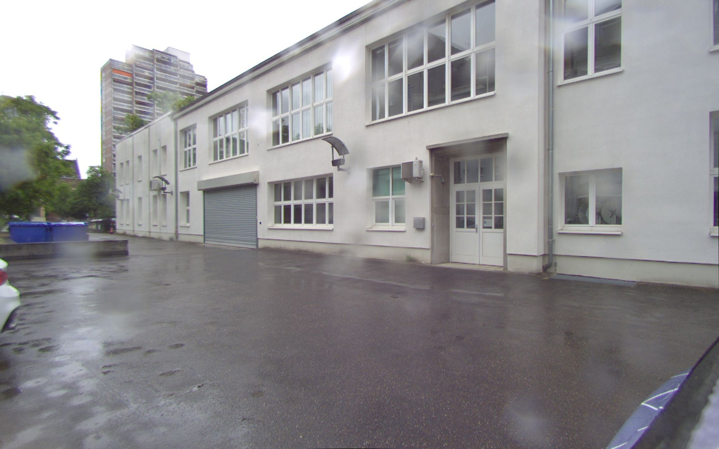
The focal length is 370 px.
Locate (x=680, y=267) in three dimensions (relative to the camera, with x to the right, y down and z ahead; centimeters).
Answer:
(689, 96, 785)

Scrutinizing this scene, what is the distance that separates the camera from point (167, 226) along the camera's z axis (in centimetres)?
2706

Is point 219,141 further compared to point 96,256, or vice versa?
point 219,141

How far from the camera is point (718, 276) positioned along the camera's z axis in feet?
24.4

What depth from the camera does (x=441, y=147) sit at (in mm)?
11217

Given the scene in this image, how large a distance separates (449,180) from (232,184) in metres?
12.4

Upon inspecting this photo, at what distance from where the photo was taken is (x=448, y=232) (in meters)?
11.8

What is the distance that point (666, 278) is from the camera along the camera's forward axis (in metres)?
7.97

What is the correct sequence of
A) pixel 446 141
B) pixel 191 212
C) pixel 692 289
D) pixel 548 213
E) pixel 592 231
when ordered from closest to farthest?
pixel 692 289
pixel 592 231
pixel 548 213
pixel 446 141
pixel 191 212

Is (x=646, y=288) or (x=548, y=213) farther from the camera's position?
(x=548, y=213)

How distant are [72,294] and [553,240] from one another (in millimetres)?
10871

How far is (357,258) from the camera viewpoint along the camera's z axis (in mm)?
12928

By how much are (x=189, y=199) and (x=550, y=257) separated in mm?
21953

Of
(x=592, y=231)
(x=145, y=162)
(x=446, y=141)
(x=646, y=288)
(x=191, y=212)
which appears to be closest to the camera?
(x=646, y=288)

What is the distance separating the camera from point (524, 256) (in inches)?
376

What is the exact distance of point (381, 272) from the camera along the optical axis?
9.92 metres

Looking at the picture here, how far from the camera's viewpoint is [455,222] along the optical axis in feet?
38.7

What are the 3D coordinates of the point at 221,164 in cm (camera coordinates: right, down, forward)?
(-762, -305, 2124)

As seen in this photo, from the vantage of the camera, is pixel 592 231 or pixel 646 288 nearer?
pixel 646 288

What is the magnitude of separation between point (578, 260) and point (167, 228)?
86.0ft

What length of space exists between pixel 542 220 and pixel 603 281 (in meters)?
1.87

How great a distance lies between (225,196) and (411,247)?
12.9 m

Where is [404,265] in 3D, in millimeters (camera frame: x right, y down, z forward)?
(1497, 1315, 11134)
